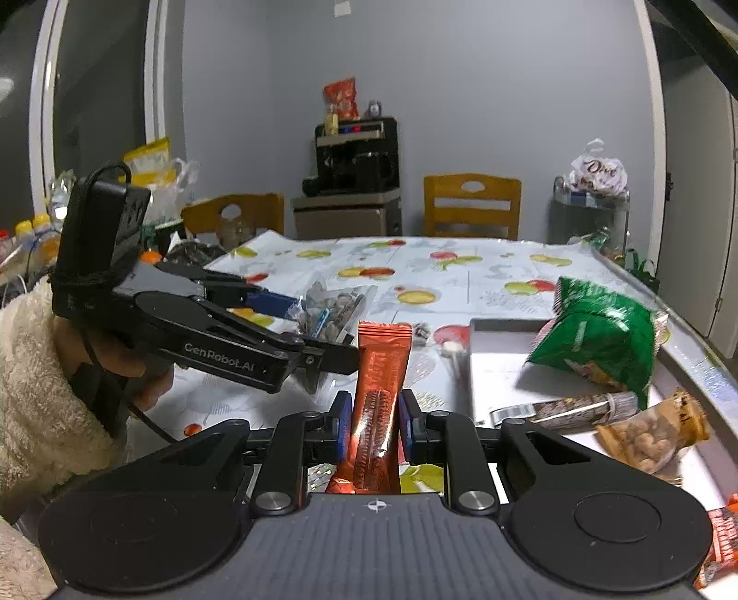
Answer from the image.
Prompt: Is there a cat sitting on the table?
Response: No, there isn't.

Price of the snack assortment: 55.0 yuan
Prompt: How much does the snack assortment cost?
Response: The snack assortment costs 55.0 yuan.

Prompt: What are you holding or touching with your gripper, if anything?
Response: I have a shiny orange-red stick-shaped packet between my gripper's fingers.

Prompt: What's the 3D distance the spot seen at <567, 409> to the packet seen at <336, 308>, in mm?
Response: 180

Prompt: How much more depth does the packet seen at <336, 308> have than the small wrapped candy seen at <377, 408>, in mm?
Response: 87

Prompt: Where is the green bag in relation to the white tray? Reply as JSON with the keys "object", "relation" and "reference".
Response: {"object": "green bag", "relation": "in", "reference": "white tray"}

Prompt: what is distance between the spot seen at <450, 350> and the small wrapped candy seen at <377, 408>
Measure in mm.
Response: 225

